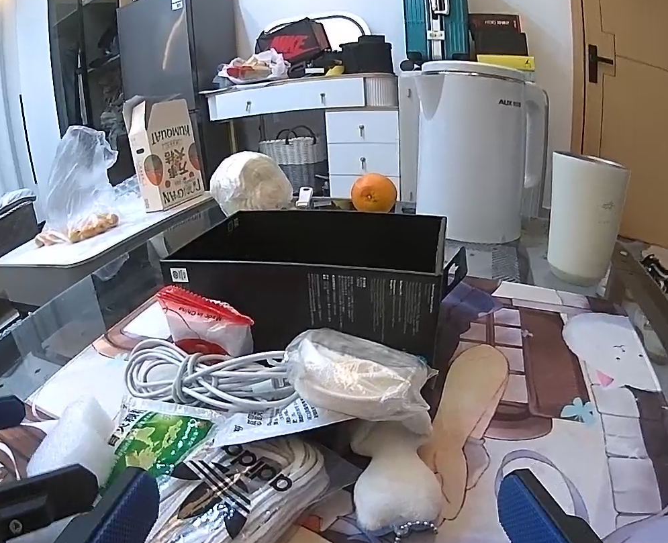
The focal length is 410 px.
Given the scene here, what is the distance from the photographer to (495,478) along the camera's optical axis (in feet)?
0.559

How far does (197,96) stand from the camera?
1.994 meters

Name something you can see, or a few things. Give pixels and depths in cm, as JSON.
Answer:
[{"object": "empty black box", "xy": [330, 277], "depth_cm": 22.7}, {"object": "small white plush", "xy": [397, 478], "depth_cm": 15.1}]

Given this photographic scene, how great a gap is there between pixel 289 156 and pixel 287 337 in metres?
1.924

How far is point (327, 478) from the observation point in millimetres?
163

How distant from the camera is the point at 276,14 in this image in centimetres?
211.2

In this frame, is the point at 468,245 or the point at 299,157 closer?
the point at 468,245

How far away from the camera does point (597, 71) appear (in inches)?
65.90

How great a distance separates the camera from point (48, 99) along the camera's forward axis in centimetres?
234.5

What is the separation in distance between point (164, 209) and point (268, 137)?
1.470 m

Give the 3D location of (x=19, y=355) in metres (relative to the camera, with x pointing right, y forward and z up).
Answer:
(-0.301, 0.305, -0.062)

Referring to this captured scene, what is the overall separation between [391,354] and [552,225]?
12.10 inches

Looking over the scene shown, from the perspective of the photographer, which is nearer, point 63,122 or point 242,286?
point 242,286

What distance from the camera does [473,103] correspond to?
1.413 feet

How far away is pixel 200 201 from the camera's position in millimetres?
1191

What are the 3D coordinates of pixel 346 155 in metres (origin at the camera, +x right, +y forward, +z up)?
(0.057, 1.922, 0.559)

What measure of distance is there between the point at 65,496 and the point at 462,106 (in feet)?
1.616

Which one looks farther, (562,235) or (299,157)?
(299,157)
